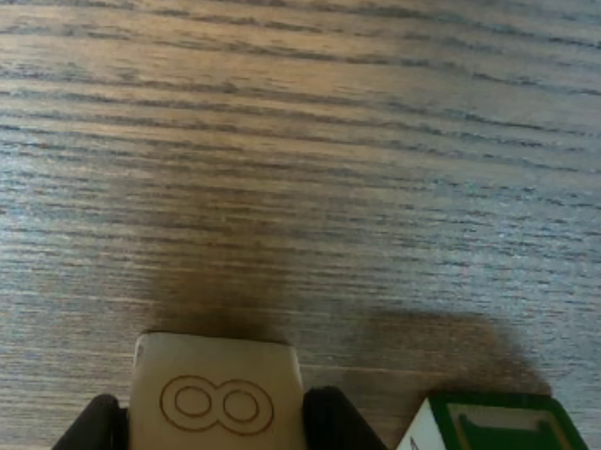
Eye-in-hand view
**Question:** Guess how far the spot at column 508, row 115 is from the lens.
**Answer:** Close to 8.3 cm.

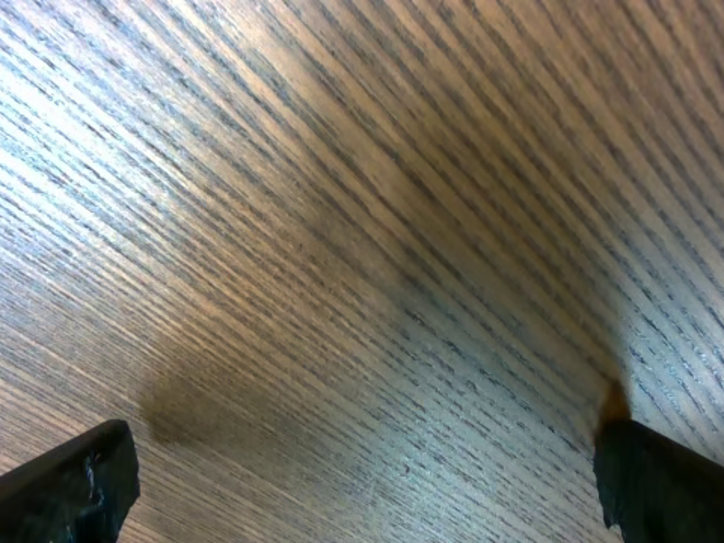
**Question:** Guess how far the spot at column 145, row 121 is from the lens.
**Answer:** Close to 7.4 cm.

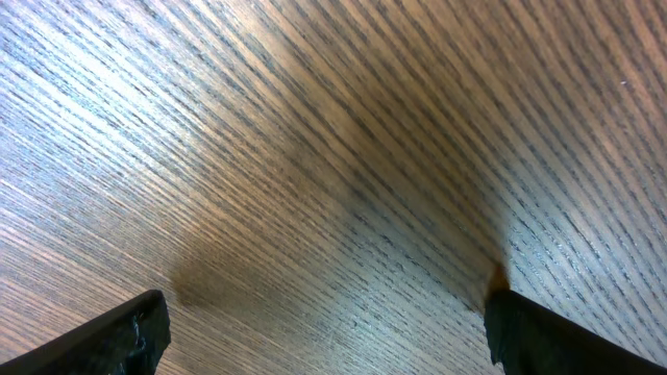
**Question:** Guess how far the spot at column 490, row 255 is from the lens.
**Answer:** Close to 9.1 cm.

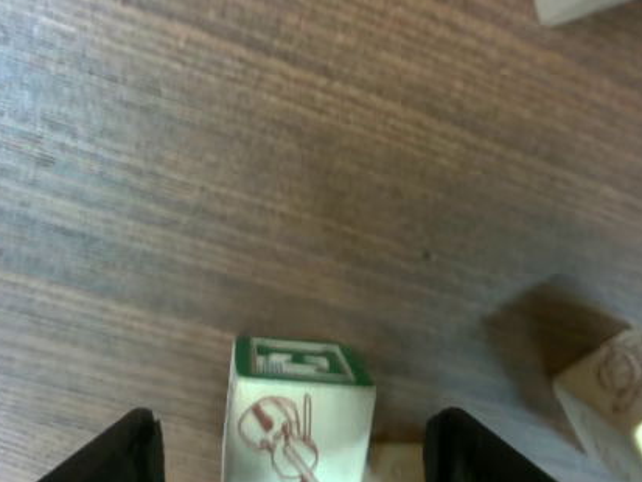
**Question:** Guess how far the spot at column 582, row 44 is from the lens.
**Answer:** Close to 13.6 cm.

